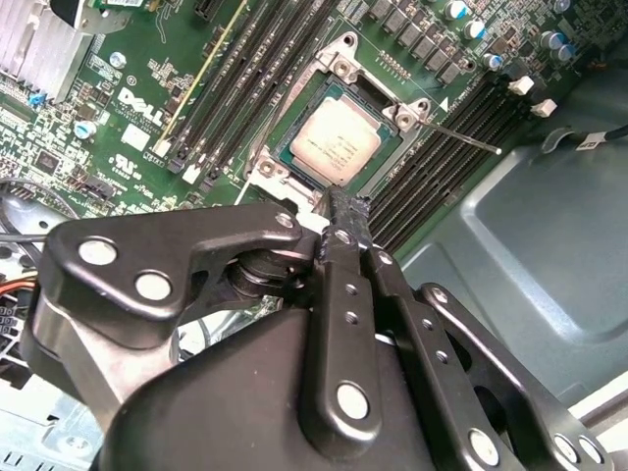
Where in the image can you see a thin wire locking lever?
[463,137]

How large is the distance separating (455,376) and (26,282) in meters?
0.245

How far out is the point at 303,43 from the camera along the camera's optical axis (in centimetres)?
20.5

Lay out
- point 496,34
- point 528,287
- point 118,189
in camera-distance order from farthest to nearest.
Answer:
1. point 118,189
2. point 496,34
3. point 528,287

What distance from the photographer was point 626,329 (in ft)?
0.451

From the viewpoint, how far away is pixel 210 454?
0.170ft

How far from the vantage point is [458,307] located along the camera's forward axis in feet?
0.389

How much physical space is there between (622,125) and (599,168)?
0.076ft

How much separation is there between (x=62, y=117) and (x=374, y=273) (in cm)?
20.5

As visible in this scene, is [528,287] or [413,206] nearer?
[528,287]

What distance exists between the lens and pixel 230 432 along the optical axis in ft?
0.183

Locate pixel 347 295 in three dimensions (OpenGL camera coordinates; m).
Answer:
(0.008, -0.014, -0.090)

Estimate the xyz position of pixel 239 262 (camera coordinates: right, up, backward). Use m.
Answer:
(-0.020, -0.008, -0.109)

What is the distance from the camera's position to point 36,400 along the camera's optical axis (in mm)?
218

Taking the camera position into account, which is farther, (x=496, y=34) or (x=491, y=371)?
(x=496, y=34)

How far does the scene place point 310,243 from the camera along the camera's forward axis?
12.1cm

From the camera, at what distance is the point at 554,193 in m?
0.201

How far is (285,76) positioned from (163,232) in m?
0.154
